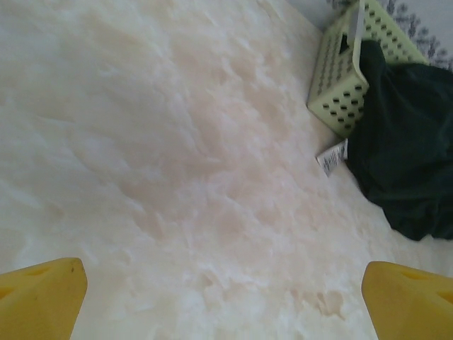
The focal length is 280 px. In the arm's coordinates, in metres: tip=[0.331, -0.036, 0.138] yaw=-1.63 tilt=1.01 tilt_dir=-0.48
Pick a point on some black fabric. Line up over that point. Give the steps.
Black fabric: pixel (400, 149)
Where the gripper would land: (122, 285)
Error right in the picture: about 0.255 m
Error up in the picture: about 0.144 m
Picture right, in the arm's axes = (cos(yaw), sin(yaw)) = (cos(-1.63), sin(-1.63)) = (-0.059, -0.998)
Picture up, in the arm's axes = (-sin(yaw), cos(yaw)) = (0.998, -0.059)
Move = error right * picture right + error up * picture up = 0.255 * (-0.059, -0.998) + 0.144 * (0.998, -0.059) = (0.129, -0.263) m
New position = tip + move = (0.331, -0.036) + (0.129, -0.263) = (0.460, -0.299) m
Length of the move = sqrt(0.129^2 + (-0.263)^2) = 0.293 m
Lined up before moving (within 0.02 m)? 0.293 >= 0.02, so no
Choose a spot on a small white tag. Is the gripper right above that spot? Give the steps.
Small white tag: pixel (334, 156)
Where the gripper would land: (122, 285)
Error right in the picture: about 0.243 m
Error up in the picture: about 0.164 m
Picture right, in the arm's axes = (cos(yaw), sin(yaw)) = (cos(-1.63), sin(-1.63)) = (-0.059, -0.998)
Picture up, in the arm's axes = (-sin(yaw), cos(yaw)) = (0.998, -0.059)
Move = error right * picture right + error up * picture up = 0.243 * (-0.059, -0.998) + 0.164 * (0.998, -0.059) = (0.149, -0.252) m
New position = tip + move = (0.331, -0.036) + (0.149, -0.252) = (0.480, -0.288) m
Length of the move = sqrt(0.149^2 + (-0.252)^2) = 0.293 m
Lined up (within 0.02 m)? 0.293 >= 0.02, so no
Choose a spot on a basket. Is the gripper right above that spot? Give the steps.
Basket: pixel (338, 88)
Where the gripper would land: (122, 285)
Error right in the picture: about 0.202 m
Error up in the picture: about 0.222 m
Picture right, in the arm's axes = (cos(yaw), sin(yaw)) = (cos(-1.63), sin(-1.63)) = (-0.059, -0.998)
Picture up, in the arm's axes = (-sin(yaw), cos(yaw)) = (0.998, -0.059)
Move = error right * picture right + error up * picture up = 0.202 * (-0.059, -0.998) + 0.222 * (0.998, -0.059) = (0.210, -0.215) m
New position = tip + move = (0.331, -0.036) + (0.210, -0.215) = (0.541, -0.251) m
Length of the move = sqrt(0.210^2 + (-0.215)^2) = 0.301 m
Lined up (within 0.02 m)? 0.301 >= 0.02, so no
